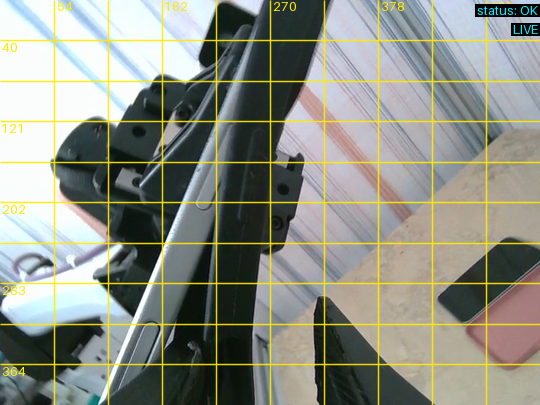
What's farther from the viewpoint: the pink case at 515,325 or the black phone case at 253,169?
The pink case
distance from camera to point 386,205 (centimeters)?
79.5 centimetres
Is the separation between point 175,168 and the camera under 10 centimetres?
No
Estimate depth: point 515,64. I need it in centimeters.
57.4 centimetres
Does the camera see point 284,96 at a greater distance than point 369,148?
No
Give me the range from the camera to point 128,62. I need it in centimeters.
66.6 centimetres
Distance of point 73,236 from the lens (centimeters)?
73.8 centimetres
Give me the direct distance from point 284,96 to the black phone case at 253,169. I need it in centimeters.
1.5 centimetres
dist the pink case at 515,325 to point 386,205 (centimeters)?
41.3 centimetres
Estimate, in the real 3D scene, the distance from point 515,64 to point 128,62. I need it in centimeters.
72.0 centimetres
